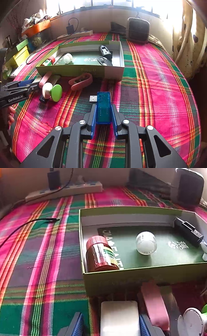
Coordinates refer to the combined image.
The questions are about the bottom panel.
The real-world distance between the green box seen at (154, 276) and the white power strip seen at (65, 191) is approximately 39 centimeters.
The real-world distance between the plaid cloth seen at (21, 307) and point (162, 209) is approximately 27 centimeters.
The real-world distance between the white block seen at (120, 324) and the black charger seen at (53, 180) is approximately 45 centimeters.
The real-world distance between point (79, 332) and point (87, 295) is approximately 4 centimeters.
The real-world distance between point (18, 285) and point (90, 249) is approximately 10 centimeters.
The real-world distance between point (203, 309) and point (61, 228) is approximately 24 centimeters.
